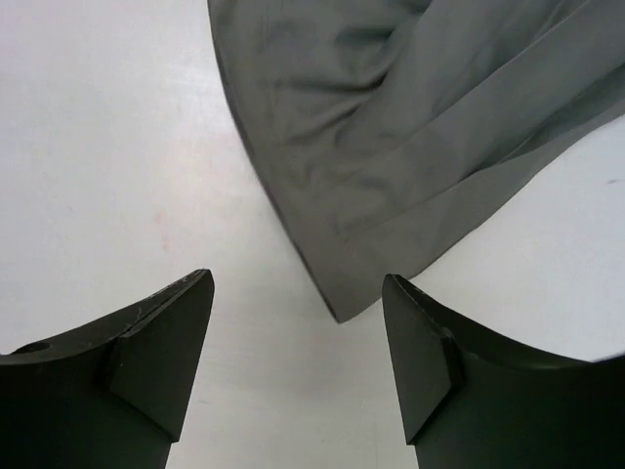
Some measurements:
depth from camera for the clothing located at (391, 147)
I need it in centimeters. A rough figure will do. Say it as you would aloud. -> Twenty-nine centimetres.
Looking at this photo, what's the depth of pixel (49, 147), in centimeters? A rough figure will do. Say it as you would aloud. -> Twenty-nine centimetres.
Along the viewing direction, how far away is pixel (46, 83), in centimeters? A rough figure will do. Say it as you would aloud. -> Twenty-nine centimetres.
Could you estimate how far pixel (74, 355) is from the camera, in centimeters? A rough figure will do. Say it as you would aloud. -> Seven centimetres.
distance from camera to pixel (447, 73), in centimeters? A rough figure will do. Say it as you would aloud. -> Twenty-nine centimetres.
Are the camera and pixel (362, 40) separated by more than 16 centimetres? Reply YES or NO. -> YES.
